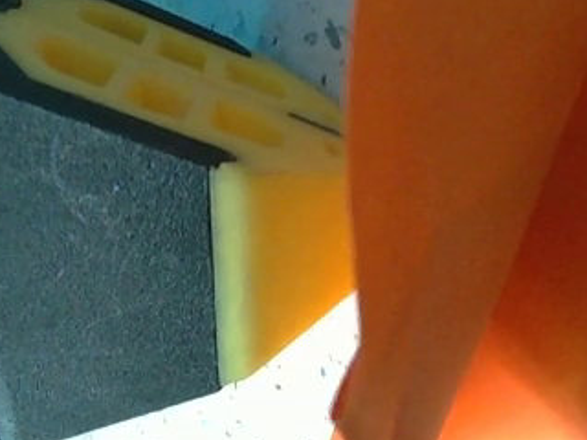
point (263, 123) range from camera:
10.3 centimetres
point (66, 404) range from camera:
10.3 centimetres
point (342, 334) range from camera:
14.2 centimetres
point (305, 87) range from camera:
12.4 centimetres
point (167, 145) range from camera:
8.6 centimetres
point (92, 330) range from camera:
9.6 centimetres
